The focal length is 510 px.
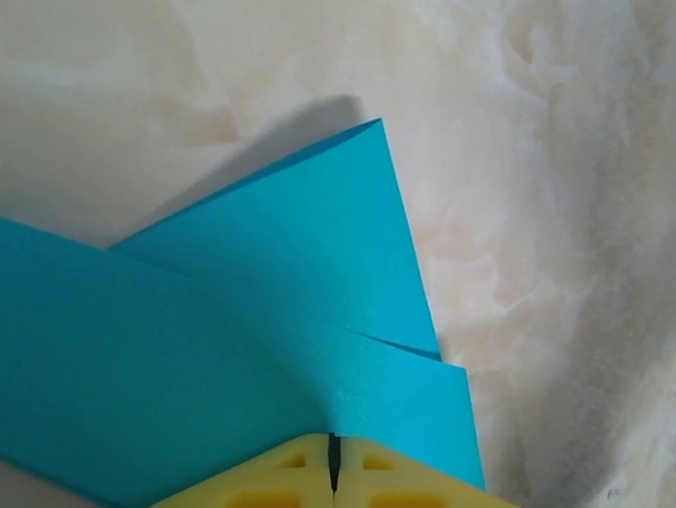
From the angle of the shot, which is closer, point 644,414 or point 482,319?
point 482,319

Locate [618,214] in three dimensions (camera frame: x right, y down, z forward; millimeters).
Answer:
(97, -14, 177)

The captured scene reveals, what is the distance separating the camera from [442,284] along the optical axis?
0.374 ft

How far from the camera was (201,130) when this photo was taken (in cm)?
7.3

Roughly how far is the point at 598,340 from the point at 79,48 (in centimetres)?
17.9

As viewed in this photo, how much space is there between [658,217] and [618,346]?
0.182 feet

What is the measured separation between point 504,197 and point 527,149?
0.051ft

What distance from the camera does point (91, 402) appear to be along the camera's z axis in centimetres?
6.5

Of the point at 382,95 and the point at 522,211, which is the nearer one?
the point at 382,95

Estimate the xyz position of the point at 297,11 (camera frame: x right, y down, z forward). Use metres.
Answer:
(-0.006, -0.038, 0.081)

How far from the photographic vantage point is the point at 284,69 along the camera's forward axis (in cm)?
8.1

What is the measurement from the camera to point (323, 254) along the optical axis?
0.087 metres

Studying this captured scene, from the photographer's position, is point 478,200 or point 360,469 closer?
point 360,469

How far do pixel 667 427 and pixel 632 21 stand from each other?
0.198 metres

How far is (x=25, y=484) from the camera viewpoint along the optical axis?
62mm

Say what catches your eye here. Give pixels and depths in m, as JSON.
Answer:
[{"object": "plane", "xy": [250, 312], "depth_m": 0.080}]

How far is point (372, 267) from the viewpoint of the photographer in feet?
0.313

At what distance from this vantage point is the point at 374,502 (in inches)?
2.75
